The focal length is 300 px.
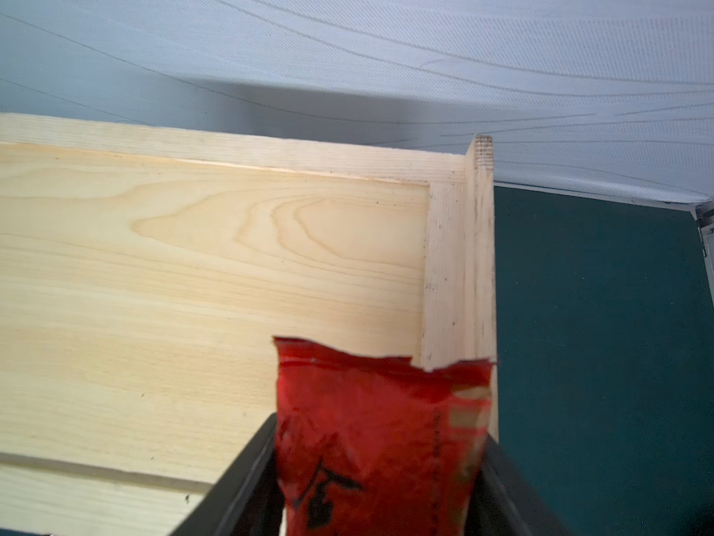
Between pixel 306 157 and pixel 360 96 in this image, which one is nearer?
pixel 306 157

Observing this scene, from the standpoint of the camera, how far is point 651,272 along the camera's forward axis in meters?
0.368

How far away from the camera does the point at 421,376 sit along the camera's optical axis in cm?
6.7

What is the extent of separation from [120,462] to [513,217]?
0.428 m

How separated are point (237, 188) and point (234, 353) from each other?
83 mm

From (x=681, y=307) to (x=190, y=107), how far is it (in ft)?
2.157

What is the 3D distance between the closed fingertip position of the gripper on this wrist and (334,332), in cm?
5.3

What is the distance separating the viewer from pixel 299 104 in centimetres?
35.2

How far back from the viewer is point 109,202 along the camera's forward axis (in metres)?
0.166

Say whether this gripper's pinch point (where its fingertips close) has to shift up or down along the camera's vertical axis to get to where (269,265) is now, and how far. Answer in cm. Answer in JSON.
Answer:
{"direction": "up", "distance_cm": 5.0}

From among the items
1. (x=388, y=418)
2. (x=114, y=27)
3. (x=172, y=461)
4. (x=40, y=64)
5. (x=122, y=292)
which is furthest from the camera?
(x=40, y=64)

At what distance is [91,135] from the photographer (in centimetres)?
17.5

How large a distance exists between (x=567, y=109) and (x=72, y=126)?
1.337ft

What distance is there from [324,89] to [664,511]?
53.4 cm

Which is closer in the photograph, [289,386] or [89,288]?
[289,386]

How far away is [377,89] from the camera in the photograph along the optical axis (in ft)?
1.030

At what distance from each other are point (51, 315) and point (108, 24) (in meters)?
0.307

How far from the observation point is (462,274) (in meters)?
0.145

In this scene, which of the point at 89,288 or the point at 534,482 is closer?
the point at 89,288

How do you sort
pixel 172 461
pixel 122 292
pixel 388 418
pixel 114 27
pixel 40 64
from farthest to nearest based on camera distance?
pixel 40 64, pixel 114 27, pixel 122 292, pixel 172 461, pixel 388 418

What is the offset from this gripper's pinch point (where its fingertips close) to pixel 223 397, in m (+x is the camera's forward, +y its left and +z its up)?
(0.041, 0.063, -0.006)

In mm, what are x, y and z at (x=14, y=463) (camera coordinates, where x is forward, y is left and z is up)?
(131, 143, -76)

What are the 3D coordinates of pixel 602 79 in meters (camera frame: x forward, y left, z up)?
(0.264, -0.225, 0.161)

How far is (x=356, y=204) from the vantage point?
162 millimetres

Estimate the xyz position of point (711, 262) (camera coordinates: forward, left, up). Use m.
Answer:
(0.369, -0.452, 0.006)

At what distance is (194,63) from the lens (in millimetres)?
325

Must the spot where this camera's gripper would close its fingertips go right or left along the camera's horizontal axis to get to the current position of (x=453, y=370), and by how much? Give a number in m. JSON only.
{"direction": "right", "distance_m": 0.019}
